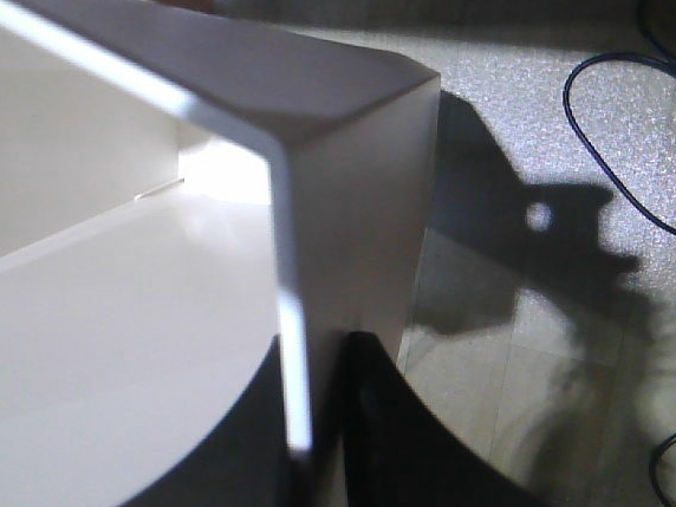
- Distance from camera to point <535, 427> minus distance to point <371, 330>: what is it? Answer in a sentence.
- Behind point <371, 330>, at a greater camera distance, sits point <535, 427>, by 0.608 m.
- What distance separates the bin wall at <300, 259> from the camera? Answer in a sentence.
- Seen from the camera, the bin wall at <300, 259> lies at a depth of 0.096 m.
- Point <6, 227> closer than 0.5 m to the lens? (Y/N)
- Y
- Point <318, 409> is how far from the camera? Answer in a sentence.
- The z-distance from the camera to point <318, 409> is 0.097 m.
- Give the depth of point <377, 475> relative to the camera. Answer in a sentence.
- Seen from the camera, point <377, 475> lies at a depth of 0.071 m.
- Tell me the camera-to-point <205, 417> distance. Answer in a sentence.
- Seen from the camera, point <205, 417> lies at a depth of 0.286 m.
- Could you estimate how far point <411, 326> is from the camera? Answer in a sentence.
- Seen from the camera, point <411, 326> lies at a depth of 0.816 m.
